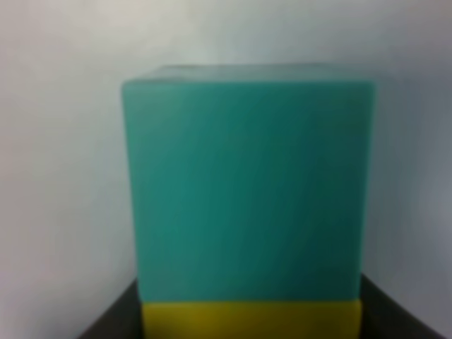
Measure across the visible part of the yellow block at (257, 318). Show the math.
Actual size ~ 4.7 cm
Edges: (143, 318), (360, 318)
Apparent size = 360 - 143 = 217 px
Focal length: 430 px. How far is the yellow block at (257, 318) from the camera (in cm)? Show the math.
Depth = focal length * actual size / apparent size = 430 * 4.7 / 217 = 9.3 cm
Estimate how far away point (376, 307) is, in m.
0.10
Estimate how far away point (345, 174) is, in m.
0.08
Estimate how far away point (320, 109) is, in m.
0.08
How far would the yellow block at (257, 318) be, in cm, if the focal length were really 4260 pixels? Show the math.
Depth = focal length * actual size / apparent size = 4260 * 4.7 / 217 = 92.3 cm
